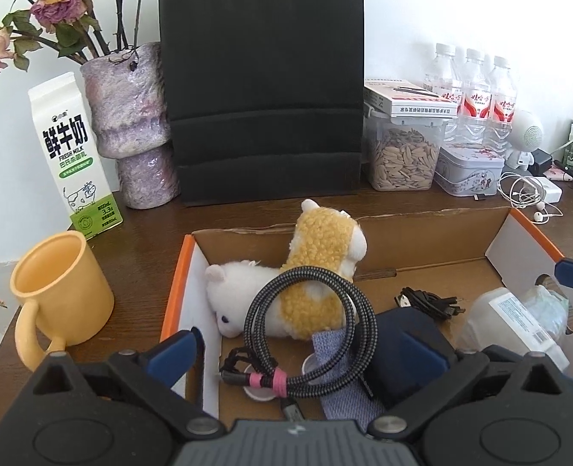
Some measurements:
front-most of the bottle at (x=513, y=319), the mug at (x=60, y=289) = bottle
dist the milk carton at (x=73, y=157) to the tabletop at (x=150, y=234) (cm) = 15.3
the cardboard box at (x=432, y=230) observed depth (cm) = 28.6
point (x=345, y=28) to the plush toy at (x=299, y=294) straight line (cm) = 31.4
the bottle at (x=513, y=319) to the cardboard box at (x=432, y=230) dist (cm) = 13.1
